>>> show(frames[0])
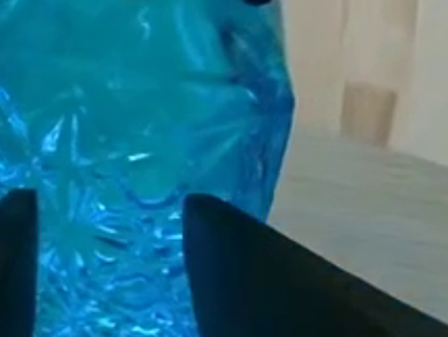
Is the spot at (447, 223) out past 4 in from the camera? yes
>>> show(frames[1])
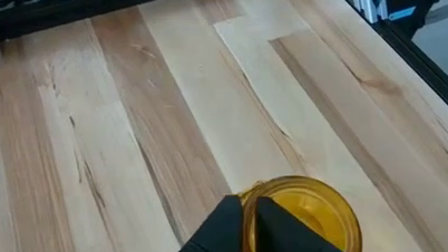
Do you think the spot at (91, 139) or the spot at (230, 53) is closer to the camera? the spot at (91, 139)
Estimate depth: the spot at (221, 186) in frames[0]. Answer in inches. 4.5 in
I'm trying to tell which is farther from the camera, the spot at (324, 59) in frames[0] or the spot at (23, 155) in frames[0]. the spot at (324, 59) in frames[0]
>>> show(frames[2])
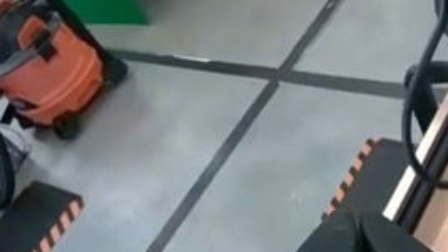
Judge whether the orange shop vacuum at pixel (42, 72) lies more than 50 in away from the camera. yes
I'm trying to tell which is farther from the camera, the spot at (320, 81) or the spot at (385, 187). the spot at (320, 81)
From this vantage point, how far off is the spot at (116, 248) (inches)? 85.9 in
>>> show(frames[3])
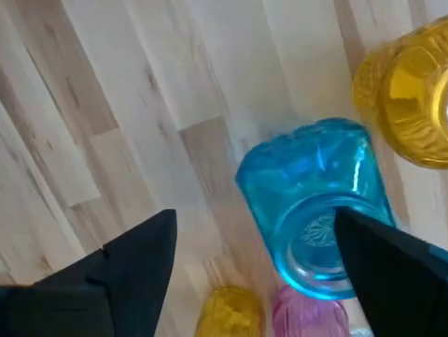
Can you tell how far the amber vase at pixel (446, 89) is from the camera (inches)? 4.8 in
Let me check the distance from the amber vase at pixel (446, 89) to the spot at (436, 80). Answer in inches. 0.2 in
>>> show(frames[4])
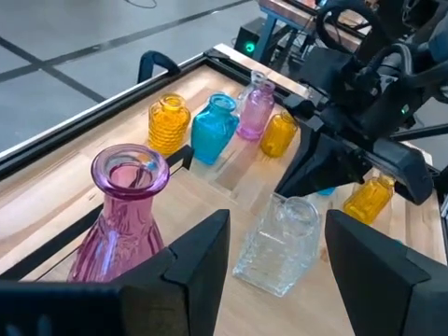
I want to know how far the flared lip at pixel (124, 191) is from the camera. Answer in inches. 5.3 in
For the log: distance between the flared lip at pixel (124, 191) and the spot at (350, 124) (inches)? 8.1 in
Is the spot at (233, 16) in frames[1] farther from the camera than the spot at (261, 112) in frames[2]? no
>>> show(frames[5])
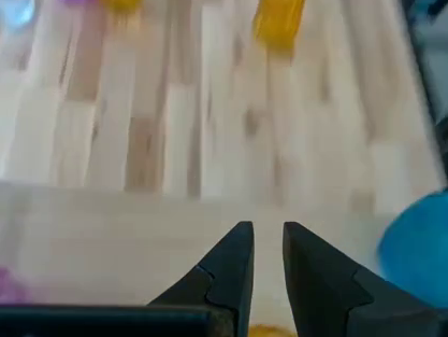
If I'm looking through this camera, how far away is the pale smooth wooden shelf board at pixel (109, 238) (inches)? 9.6 in
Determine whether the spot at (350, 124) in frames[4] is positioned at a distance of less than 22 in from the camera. yes
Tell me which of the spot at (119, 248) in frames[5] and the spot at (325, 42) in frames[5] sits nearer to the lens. the spot at (119, 248) in frames[5]
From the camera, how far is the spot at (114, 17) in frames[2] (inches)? 142.9 in
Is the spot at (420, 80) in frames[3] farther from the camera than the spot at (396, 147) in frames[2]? no
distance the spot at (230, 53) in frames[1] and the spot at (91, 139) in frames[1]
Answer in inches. 5.1 in
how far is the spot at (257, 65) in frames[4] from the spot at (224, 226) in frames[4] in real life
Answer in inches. 37.0 in
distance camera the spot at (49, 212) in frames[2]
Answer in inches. 101.5 in
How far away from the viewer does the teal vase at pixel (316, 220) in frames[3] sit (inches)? 4.7 in
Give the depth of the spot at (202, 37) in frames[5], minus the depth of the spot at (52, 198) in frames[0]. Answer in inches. 15.4 in
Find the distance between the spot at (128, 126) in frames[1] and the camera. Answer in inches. 10.2 in
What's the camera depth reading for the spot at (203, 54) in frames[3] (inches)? 8.6 in
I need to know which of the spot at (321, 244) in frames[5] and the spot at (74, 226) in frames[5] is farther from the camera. the spot at (74, 226) in frames[5]
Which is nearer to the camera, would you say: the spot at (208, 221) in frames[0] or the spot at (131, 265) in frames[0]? the spot at (208, 221) in frames[0]
